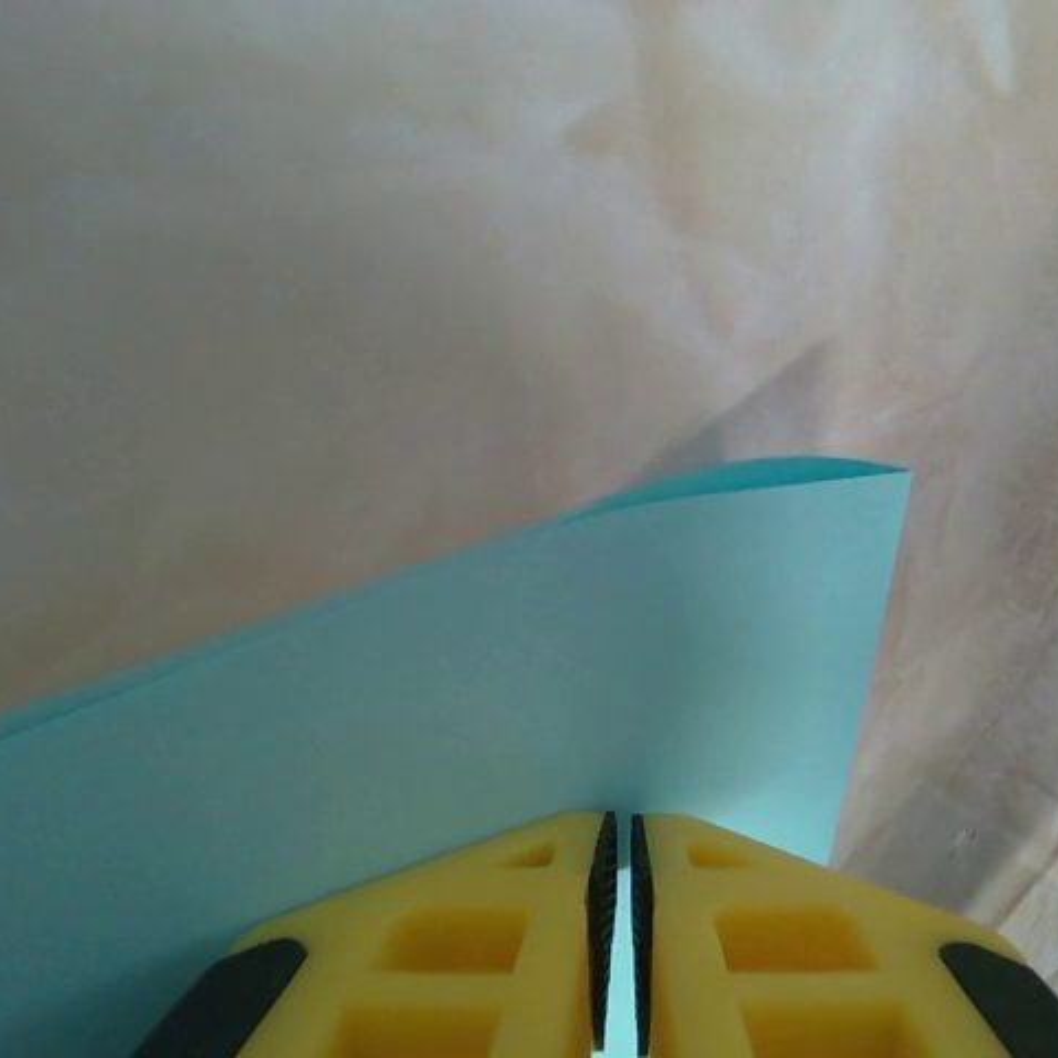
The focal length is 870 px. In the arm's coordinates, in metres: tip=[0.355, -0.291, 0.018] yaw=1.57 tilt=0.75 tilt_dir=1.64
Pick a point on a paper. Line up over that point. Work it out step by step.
Paper: at (660, 649)
Spot straight below the gripper: (605, 840)
Gap right in the picture ≈ 0.007 m
Gap up in the picture ≈ 0.022 m
Picture right, in the arm's axes = (cos(yaw), sin(yaw)) = (cos(1.57), sin(1.57)) = (0.001, 1.000)
Picture up, in the arm's axes = (-sin(yaw), cos(yaw)) = (-1.000, 0.001)
Move = gap right * picture right + gap up * picture up = 0.007 * (0.001, 1.000) + 0.022 * (-1.000, 0.001) = (-0.022, 0.007) m
New position = tip + move = (0.355, -0.291) + (-0.022, 0.007) = (0.333, -0.284) m
Distance to move = sqrt((-0.022)^2 + 0.007^2) = 0.023 m
Lined up before moving (within 0.02 m)? 0.023 >= 0.02, so no
